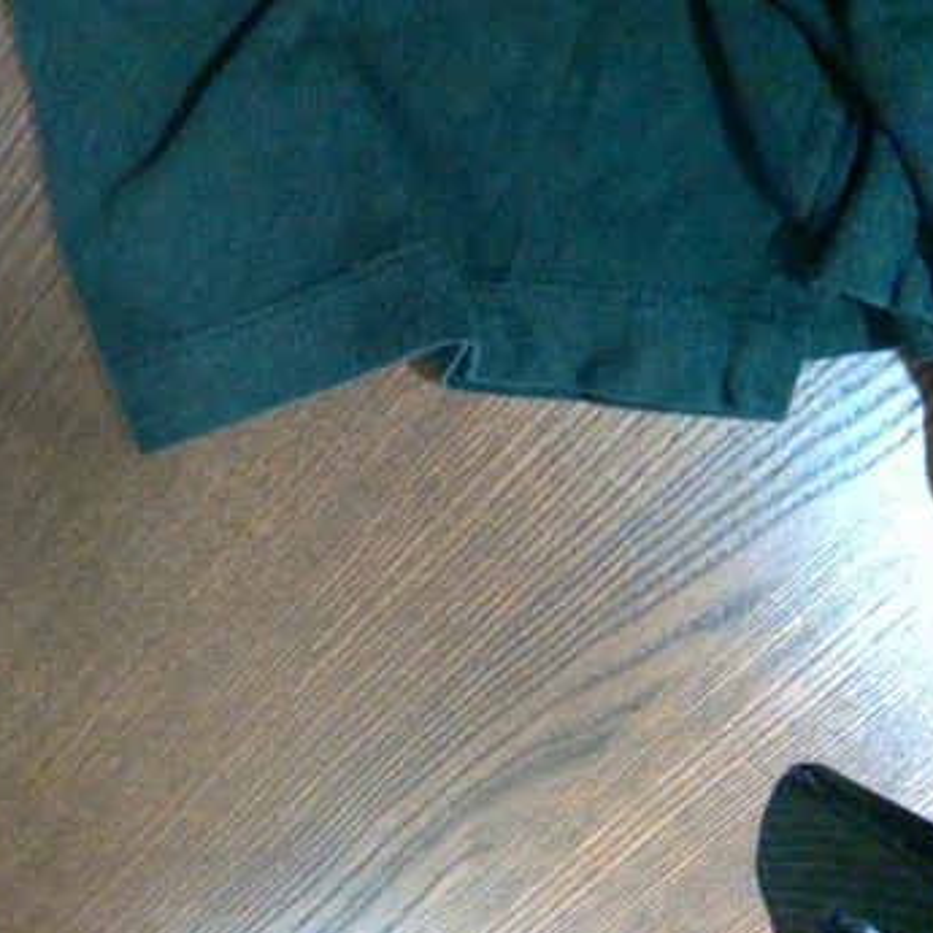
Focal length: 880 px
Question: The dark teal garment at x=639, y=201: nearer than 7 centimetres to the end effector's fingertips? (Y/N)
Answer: N

